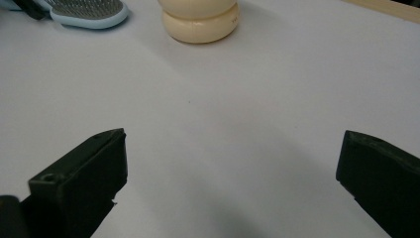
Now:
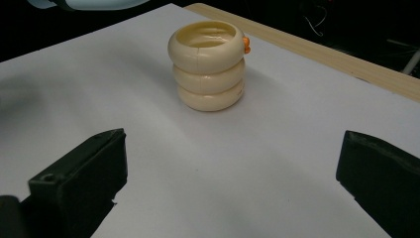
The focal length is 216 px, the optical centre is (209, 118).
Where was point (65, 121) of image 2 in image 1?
[28, 61]
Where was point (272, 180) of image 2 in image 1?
[277, 108]
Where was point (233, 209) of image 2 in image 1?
[233, 139]
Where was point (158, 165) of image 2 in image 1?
[143, 99]
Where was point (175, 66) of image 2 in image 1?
out of view
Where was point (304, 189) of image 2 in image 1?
[313, 115]
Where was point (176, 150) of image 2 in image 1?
[164, 83]
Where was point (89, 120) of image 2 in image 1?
[58, 59]
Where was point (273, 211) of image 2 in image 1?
[280, 138]
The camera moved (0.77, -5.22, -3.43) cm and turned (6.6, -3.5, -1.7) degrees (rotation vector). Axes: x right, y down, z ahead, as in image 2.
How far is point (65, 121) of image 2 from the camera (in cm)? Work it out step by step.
Same point in image 1: (28, 61)
Lens distortion: small
With the camera's turn undone = (28, 61) rotated by (-6.6, 3.5, 1.7) degrees = (55, 84)
Disparity in y = 84 - 121 = -37 px
Pixels from centre = 84 - 118 = -34 px
Depth = (focal length * move down - pixels from centre * move ahead) / disparity = (216 * (-5.22) - (-34) * (-3.43)) / (-37) = (-1127.52 - 116.62) / (-37) = -1244.14 / (-37) = 33.6 cm
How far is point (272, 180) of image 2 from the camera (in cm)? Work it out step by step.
Same point in image 1: (277, 108)
Lens distortion: small
With the camera's turn undone = (277, 108) rotated by (-6.6, 3.5, 1.7) degrees = (292, 135)
Disparity in y = 135 - 180 = -45 px
Pixels from centre = 135 - 118 = 17 px
Depth = (focal length * move down - pixels from centre * move ahead) / disparity = (216 * (-5.22) - 17 * (-3.43)) / (-45) = (-1127.52 - (-58.31)) / (-45) = -1069.21 / (-45) = 23.8 cm
